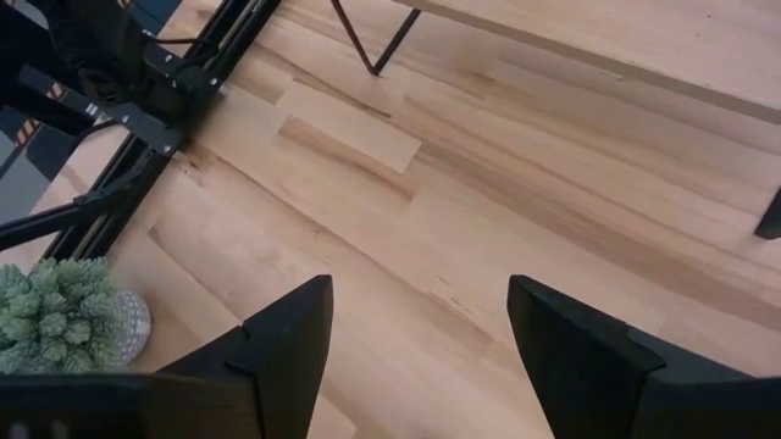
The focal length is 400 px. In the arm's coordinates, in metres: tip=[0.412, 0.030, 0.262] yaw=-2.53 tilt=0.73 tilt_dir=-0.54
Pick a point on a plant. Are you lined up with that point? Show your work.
Plant: at (61, 318)
Spot straight below the gripper: (505, 326)
Offset right in the picture ≈ -0.389 m
Offset up in the picture ≈ 0.005 m
Picture right, in the arm's axes = (cos(yaw), sin(yaw)) = (cos(-2.53), sin(-2.53)) = (-0.819, -0.574)
Picture up, in the arm's axes = (-sin(yaw), cos(yaw)) = (0.574, -0.819)
Move = offset right × picture right + offset up × picture up = -0.389 × (-0.819, -0.574) + 0.005 × (0.574, -0.819) = (0.321, 0.219) m
Target = tip + move = (0.412, 0.030) + (0.321, 0.219) = (0.733, 0.249) m
Length of the move = √(0.321² + 0.219²) = 0.389 m
Lined up (within 0.02 m)? 0.389 ≥ 0.02, so no
